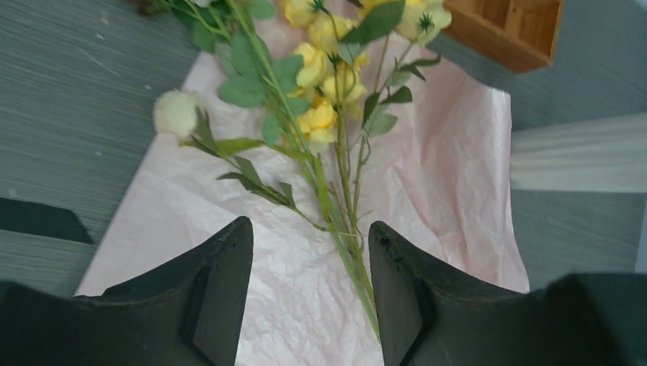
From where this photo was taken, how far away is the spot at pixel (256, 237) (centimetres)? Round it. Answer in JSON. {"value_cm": 35}
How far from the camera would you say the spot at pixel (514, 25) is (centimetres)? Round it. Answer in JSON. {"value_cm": 50}
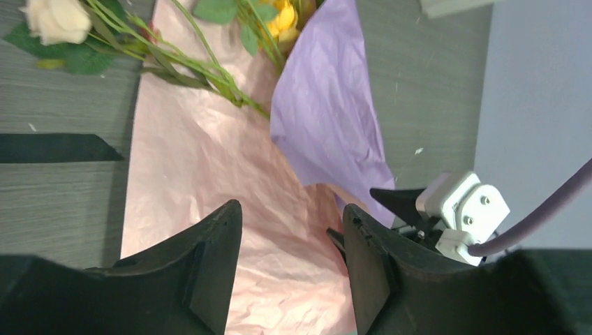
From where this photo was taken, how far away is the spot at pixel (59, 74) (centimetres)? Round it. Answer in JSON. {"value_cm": 25}
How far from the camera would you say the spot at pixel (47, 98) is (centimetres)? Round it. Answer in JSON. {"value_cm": 25}
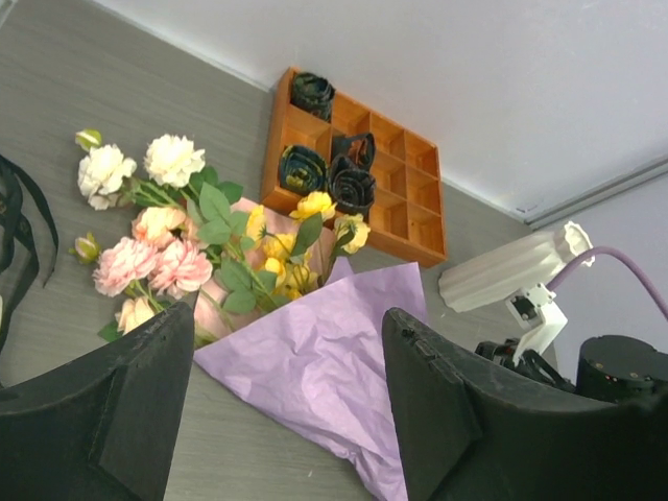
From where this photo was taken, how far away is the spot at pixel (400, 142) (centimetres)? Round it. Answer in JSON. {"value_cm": 89}
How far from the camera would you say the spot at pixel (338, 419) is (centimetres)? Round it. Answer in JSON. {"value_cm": 57}
